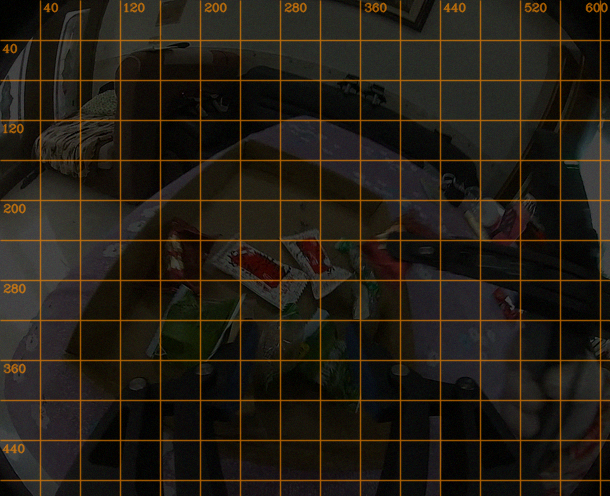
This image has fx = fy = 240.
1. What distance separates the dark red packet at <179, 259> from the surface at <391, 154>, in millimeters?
Roughly 681 mm
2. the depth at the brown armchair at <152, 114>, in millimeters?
Roughly 815 mm
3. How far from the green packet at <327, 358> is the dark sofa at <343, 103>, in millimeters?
Roughly 1510 mm
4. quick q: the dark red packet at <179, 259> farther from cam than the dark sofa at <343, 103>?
No
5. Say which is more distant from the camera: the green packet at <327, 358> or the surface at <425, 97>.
The surface at <425, 97>
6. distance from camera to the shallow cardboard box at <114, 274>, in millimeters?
Roughly 109 mm
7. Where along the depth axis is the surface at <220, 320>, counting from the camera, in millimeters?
Roughly 107 mm
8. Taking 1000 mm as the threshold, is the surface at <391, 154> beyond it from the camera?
No
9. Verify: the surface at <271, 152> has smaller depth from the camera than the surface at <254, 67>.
Yes
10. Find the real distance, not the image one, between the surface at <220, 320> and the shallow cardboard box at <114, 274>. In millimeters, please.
Roughly 77 mm
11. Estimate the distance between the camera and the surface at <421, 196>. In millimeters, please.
Roughly 471 mm
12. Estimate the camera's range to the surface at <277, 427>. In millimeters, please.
Roughly 116 mm
